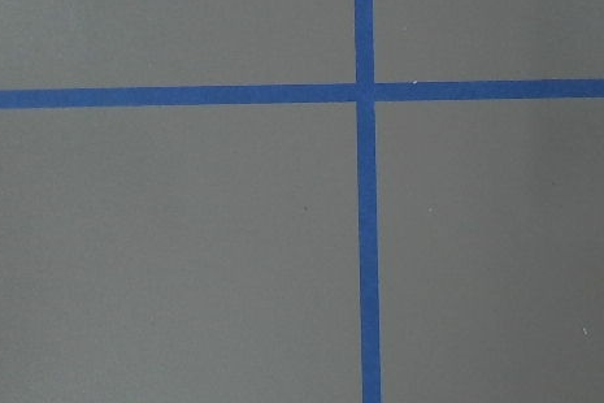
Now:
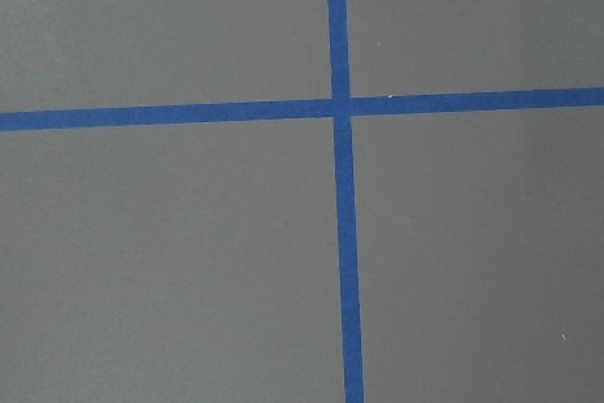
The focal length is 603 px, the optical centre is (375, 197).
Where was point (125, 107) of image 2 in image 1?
[146, 87]
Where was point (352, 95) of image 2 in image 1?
[376, 80]
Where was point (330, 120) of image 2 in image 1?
[353, 105]
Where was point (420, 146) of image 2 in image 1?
[444, 134]
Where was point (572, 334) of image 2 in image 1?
[593, 329]
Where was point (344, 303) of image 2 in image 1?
[363, 291]
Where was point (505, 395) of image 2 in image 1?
[524, 389]
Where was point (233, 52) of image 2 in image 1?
[256, 34]
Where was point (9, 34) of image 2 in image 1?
[30, 10]
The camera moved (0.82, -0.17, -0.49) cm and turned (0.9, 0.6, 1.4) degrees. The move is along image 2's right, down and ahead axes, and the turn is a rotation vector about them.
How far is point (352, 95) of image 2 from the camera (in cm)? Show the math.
Same point in image 1: (376, 80)
Lens distortion: small
Without the rotation = (376, 80) rotated by (-0.9, -0.6, -1.4) degrees = (367, 90)
Shift in x = 367 − 352 = 15 px
Pixels from centre = 367 − 375 = -8 px
Depth = (focal length × move right − pixels from centre × move ahead) / shift = (603 × 0.82 − (-8) × (-0.49)) / 15 = (494.46 − 3.92) / 15 = 490.54 / 15 = 32.7 cm
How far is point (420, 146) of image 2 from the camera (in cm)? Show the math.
Same point in image 1: (444, 134)
Lens distortion: small
Without the rotation = (444, 134) rotated by (-0.9, -0.6, -1.4) degrees = (436, 142)
Shift in x = 436 − 420 = 16 px
Pixels from centre = 436 − 375 = 61 px
Depth = (focal length × move right − pixels from centre × move ahead) / shift = (603 × 0.82 − 61 × (-0.49)) / 16 = (494.46 − (-29.89)) / 16 = 524.35 / 16 = 32.8 cm
